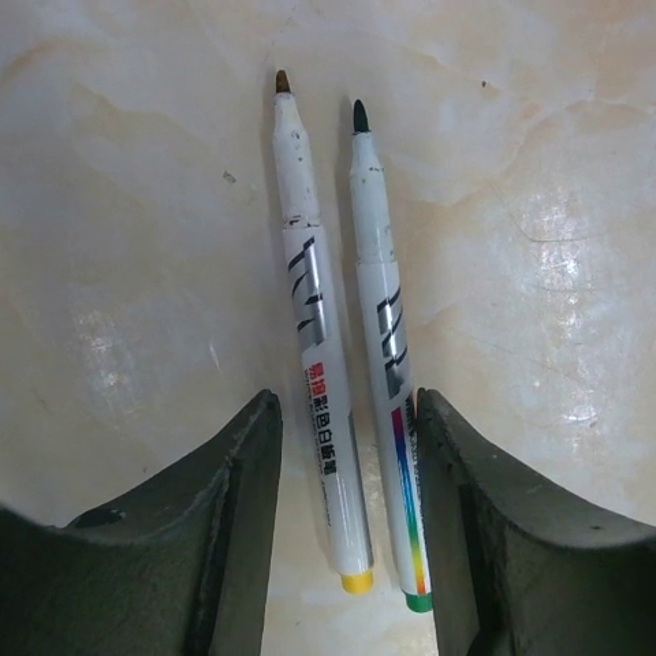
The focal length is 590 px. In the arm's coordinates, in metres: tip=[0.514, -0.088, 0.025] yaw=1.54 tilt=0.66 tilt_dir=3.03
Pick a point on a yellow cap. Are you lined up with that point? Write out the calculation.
Yellow cap: at (357, 581)
Going straight down, the gripper lands at: (348, 404)
Offset right in the picture ≈ 0.002 m
Offset up in the picture ≈ -0.049 m
Picture right, in the arm's axes = (cos(yaw), sin(yaw)) = (cos(1.54), sin(1.54)) = (0.031, 1.000)
Picture up, in the arm's axes = (-sin(yaw), cos(yaw)) = (-1.000, 0.031)
Move = offset right * picture right + offset up * picture up = 0.002 * (0.031, 1.000) + (-0.049) * (-1.000, 0.031) = (0.049, 0.000) m
Target = tip + move = (0.514, -0.088) + (0.049, 0.000) = (0.563, -0.088) m
Length of the move = sqrt(0.049^2 + 0.000^2) = 0.049 m
Lined up (within 0.02 m)? 0.049 >= 0.02, so no
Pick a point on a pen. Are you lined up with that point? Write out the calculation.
Pen: at (304, 238)
Going straight down, the gripper lands at: (348, 404)
Offset right in the picture ≈ -0.010 m
Offset up in the picture ≈ 0.042 m
Picture right, in the arm's axes = (cos(yaw), sin(yaw)) = (cos(1.54), sin(1.54)) = (0.031, 1.000)
Picture up, in the arm's axes = (-sin(yaw), cos(yaw)) = (-1.000, 0.031)
Move = offset right * picture right + offset up * picture up = -0.010 * (0.031, 1.000) + 0.042 * (-1.000, 0.031) = (-0.042, -0.009) m
Target = tip + move = (0.514, -0.088) + (-0.042, -0.009) = (0.472, -0.097) m
Length of the move = sqrt((-0.042)^2 + (-0.009)^2) = 0.043 m
Lined up (within 0.02 m)? 0.043 >= 0.02, so no
